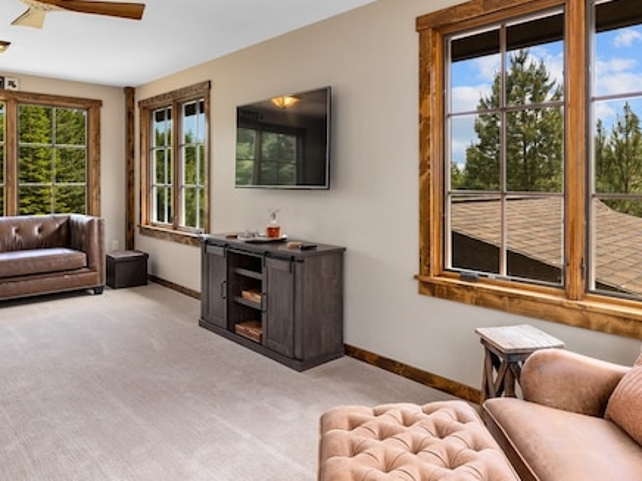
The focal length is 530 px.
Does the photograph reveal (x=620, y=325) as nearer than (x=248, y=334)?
Yes

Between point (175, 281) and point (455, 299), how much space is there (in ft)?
13.4

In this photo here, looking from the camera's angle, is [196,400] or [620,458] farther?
[196,400]

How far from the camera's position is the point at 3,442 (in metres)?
2.66

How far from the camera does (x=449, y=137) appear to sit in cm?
331

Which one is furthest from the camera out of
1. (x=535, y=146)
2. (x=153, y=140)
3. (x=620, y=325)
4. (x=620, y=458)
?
(x=153, y=140)

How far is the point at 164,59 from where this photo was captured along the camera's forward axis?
5644 mm

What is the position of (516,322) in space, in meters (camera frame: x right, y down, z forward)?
(1.08, 0.46, 2.87)

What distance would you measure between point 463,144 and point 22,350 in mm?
3538

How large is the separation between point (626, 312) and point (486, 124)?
52.7 inches

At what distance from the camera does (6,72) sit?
641 cm

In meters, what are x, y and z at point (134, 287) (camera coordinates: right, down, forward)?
(-2.23, 0.57, 6.59)

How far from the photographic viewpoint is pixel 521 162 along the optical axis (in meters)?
2.94

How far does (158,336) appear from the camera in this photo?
451cm

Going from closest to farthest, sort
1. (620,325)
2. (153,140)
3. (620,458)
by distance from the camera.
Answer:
(620,458)
(620,325)
(153,140)

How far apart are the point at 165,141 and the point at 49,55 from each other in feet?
5.11

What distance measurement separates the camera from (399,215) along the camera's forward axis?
11.6ft

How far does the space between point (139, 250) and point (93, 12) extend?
4.47 meters

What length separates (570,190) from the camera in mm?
2646

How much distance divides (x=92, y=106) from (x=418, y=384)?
225 inches

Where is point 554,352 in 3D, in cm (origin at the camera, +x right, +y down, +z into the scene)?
(89, 42, 195)

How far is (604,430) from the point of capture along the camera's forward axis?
1.66 m

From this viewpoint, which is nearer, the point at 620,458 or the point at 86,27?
the point at 620,458
